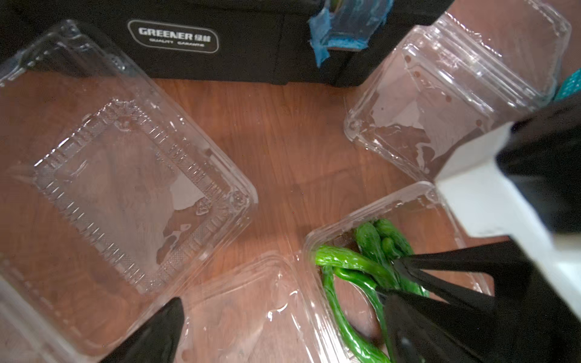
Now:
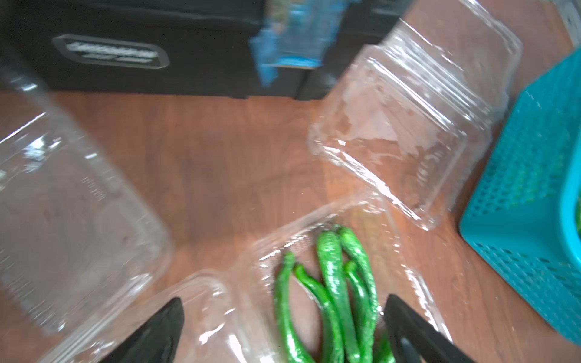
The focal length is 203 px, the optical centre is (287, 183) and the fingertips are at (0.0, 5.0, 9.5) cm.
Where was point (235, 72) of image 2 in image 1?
[283, 56]
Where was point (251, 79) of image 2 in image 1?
[297, 63]
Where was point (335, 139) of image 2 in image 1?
[371, 125]
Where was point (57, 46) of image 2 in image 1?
[130, 30]
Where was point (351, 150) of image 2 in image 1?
[387, 136]
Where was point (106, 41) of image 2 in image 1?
[170, 25]
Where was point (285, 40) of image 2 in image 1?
[339, 21]
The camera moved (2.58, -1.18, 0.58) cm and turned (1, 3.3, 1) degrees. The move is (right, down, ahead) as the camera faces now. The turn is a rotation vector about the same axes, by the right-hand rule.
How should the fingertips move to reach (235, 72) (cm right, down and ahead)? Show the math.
Same point in image 1: (283, 56)
Lens distortion: small
Corrected for the turn = (283, 56) rotated by (-1, -3.3, -1) degrees = (269, 61)
Parallax in x = 269 - 235 = 34 px
Pixels from centre = 269 - 287 = -18 px
Depth = (focal length * move right - pixels from centre * move ahead) / parallax = (203 * 2.58 - (-18) * 0.58) / 34 = (523.74 - (-10.44)) / 34 = 534.18 / 34 = 15.7 cm
Right of the camera ≈ -4.0 cm
Down from the camera ≈ -8.1 cm
From the fingertips = (right, down, depth) - fingertips = (-4.0, -8.1, 15.7) - (0.0, 5.0, 9.5) = (-4.0, -13.1, 6.2) cm
Would closing now pinch that exact spot? no
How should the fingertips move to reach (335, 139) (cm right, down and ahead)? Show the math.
Same point in image 1: (371, 125)
Lens distortion: small
Corrected for the turn = (371, 125) rotated by (-1, -3.3, -1) degrees = (356, 129)
Parallax in x = 356 - 335 = 21 px
Pixels from centre = 356 - 287 = 69 px
Depth = (focal length * move right - pixels from centre * move ahead) / parallax = (203 * 2.58 - 69 * 0.58) / 21 = (523.74 - 40.02) / 21 = 483.72 / 21 = 23.0 cm
Right of the camera ≈ 5.4 cm
Down from the camera ≈ -4.7 cm
From the fingertips = (right, down, depth) - fingertips = (5.4, -4.7, 23.0) - (0.0, 5.0, 9.5) = (5.4, -9.7, 13.5) cm
Would closing now pinch that exact spot? no
